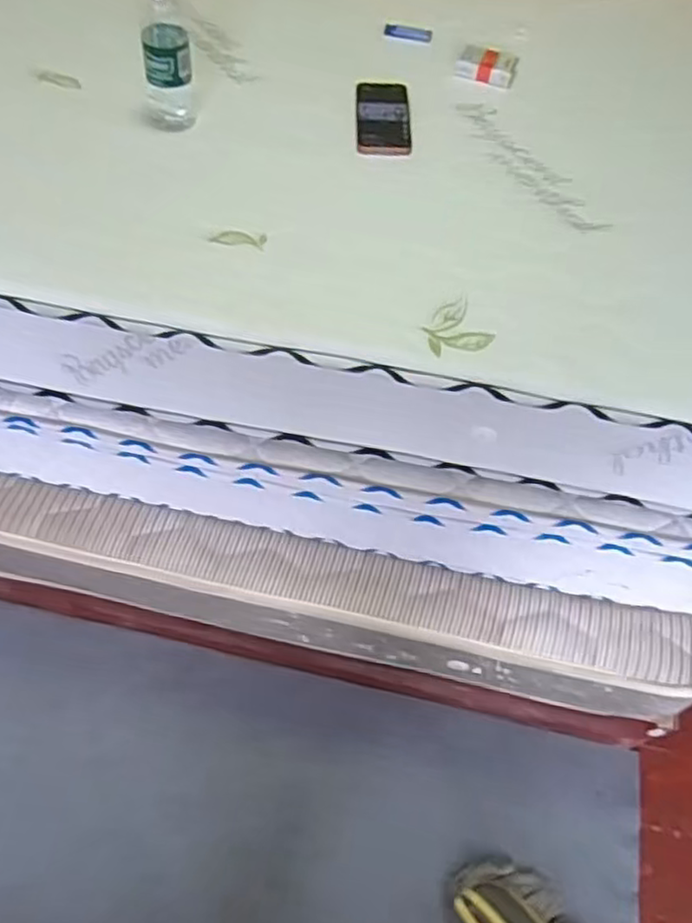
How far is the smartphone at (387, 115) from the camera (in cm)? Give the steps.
Opposite edges: (383, 83), (383, 156)
Physical size parallel to the image plane ≈ 10.4 cm
Size in the image = 156 - 83 = 73 px
Focal length ≈ 690 px
Distance = focal length × physical size / size in the image = 690 × 10.4 / 73 = 98.3 cm
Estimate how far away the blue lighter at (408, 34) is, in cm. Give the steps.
Opposite edges: (383, 29), (432, 37)
Physical size parallel to the image plane ≈ 7.9 cm
Size in the image = √((432 - 383)² + (37 - 29)²) = 50 px
Distance = focal length × physical size / size in the image = 690 × 7.9 / 50 = 109.0 cm
